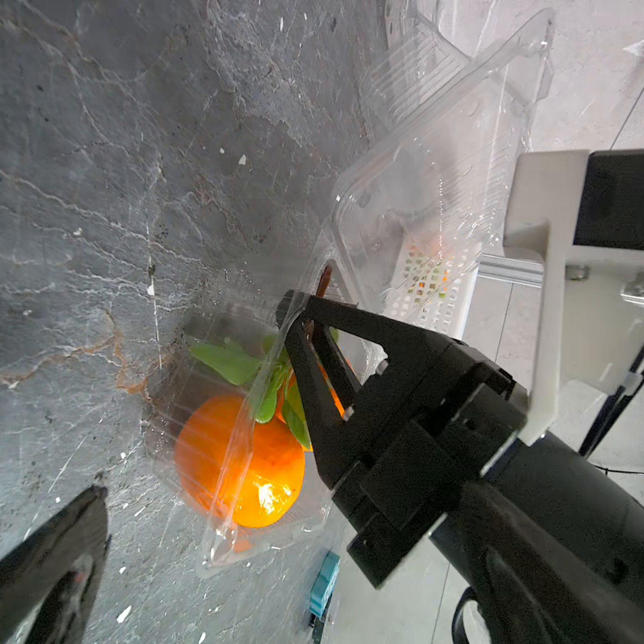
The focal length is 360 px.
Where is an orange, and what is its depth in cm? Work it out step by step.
Location: (275, 470)
Opposite edges: (182, 430), (296, 499)
Apparent size = √((296 − 182)² + (499 − 430)²) = 133 px
True size ≈ 6.3 cm
Depth = focal length × true size / apparent size = 360 × 6.3 / 133 = 17.1 cm
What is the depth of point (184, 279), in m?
0.164
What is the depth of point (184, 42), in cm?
13.7
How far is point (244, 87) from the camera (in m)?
0.170
